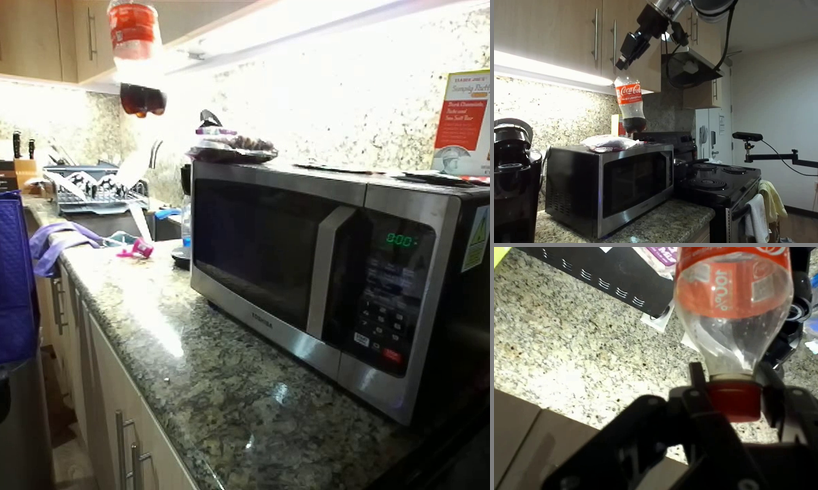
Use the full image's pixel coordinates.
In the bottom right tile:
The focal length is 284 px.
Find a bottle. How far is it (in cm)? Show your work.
Position in the image: (733, 292)
Opposite edges: (679, 318), (786, 318)
Apparent size = 786 - 679 = 107 px
Real size ≈ 6.0 cm
Depth = focal length · real size / apparent size = 284 · 6.0 / 107 = 15.9 cm
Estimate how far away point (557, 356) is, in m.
0.641
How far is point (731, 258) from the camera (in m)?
0.146
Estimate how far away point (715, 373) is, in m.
0.154
